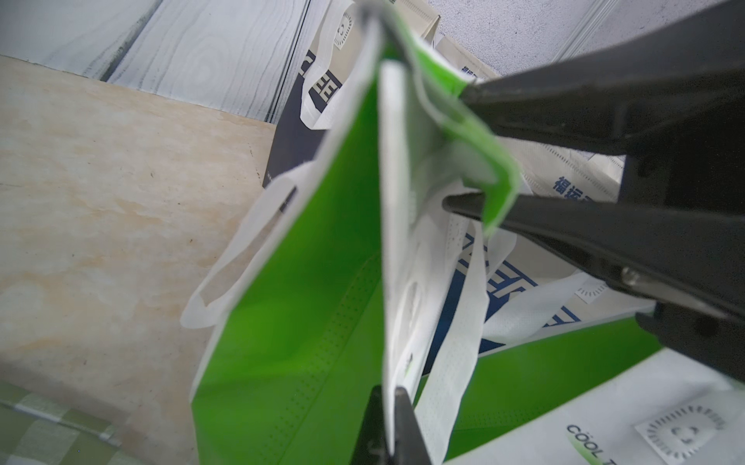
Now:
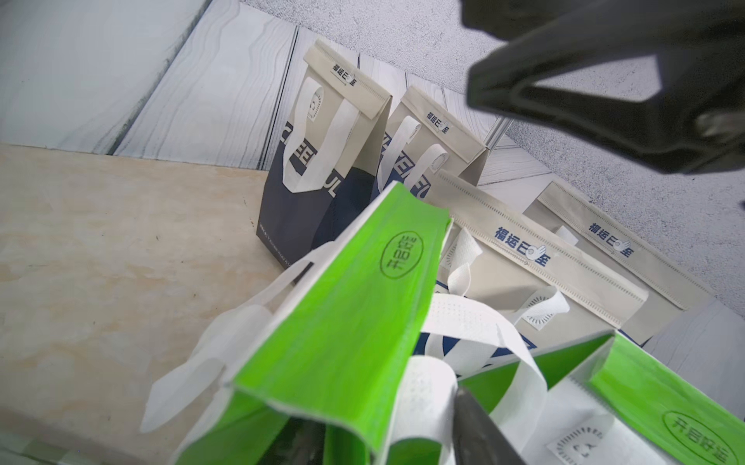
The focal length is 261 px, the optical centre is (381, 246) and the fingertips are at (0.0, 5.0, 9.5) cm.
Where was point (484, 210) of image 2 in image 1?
[544, 155]
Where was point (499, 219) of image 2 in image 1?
[562, 167]
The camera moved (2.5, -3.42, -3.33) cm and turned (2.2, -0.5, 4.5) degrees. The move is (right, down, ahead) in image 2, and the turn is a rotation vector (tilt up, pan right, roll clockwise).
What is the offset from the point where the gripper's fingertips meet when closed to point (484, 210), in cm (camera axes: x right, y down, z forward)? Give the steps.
Same point in image 1: (544, 155)
Lens distortion: small
Corrected for the turn = (544, 155) rotated by (-2.2, 0.5, -4.5) degrees = (538, 153)
Disparity in y = 153 - 210 = -57 px
Pixels from centre = 153 - 246 = -93 px
Depth = (focal length * move down - pixels from centre * move ahead) / disparity = (261 * (-3.42) - (-93) * (-3.33)) / (-57) = (-892.62 - 309.69) / (-57) = -1202.31 / (-57) = 21.1 cm
Right of the camera ≈ 8.3 cm
Down from the camera ≈ -2.7 cm
Offset = (right, down, depth) - fingertips = (8.3, -2.7, 21.1) - (0.0, 5.0, 9.5) = (8.3, -7.7, 11.6) cm
Between the fingers? no
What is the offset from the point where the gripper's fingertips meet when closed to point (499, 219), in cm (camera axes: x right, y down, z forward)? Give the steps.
Same point in image 1: (562, 167)
Lens distortion: small
Corrected for the turn = (562, 167) rotated by (-2.2, 0.5, -4.5) degrees = (557, 163)
Disparity in x = 557 - 499 = 58 px
Pixels from centre = 557 - 381 = 176 px
Depth = (focal length * move right - pixels from centre * move ahead) / disparity = (261 * 2.5 - 176 * (-3.33)) / 58 = (652.5 - (-586.08)) / 58 = 1238.58 / 58 = 21.4 cm
Right of the camera = (x - centre x) * depth / focal length = (499 - 381) * 21.4 / 261 = 9.7 cm
Down from the camera = (y - centre y) * depth / focal length = (219 - 246) * 21.4 / 261 = -2.2 cm
Offset = (right, down, depth) - fingertips = (9.7, -2.2, 21.4) - (0.0, 5.0, 9.5) = (9.7, -7.2, 11.9) cm
Between the fingers? no
